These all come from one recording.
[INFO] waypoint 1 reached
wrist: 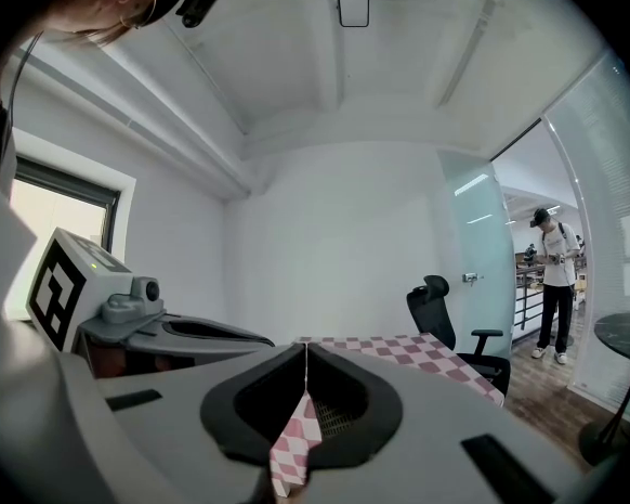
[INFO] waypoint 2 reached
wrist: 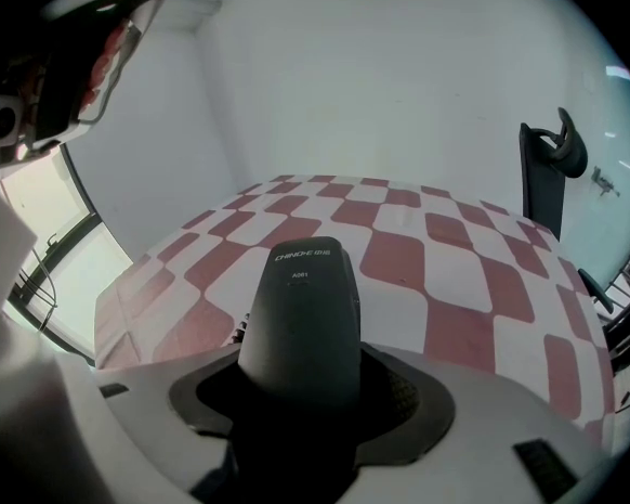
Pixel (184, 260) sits 0.21m from the camera.
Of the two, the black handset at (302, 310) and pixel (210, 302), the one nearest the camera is the black handset at (302, 310).
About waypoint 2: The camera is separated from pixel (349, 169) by 0.41m.
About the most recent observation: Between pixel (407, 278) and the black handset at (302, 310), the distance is 0.11m.
